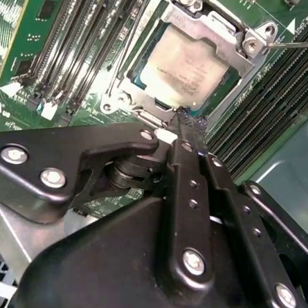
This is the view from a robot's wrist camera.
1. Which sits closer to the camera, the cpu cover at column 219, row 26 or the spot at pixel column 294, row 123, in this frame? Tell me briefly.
The cpu cover at column 219, row 26 is the nearer one.
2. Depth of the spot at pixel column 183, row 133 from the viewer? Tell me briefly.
About 5.5 inches.
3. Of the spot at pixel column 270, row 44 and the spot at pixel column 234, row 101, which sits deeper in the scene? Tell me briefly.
The spot at pixel column 234, row 101 is further.
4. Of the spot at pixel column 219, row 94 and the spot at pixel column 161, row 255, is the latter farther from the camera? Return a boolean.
false
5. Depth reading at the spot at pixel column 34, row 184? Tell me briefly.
2.6 inches or so.
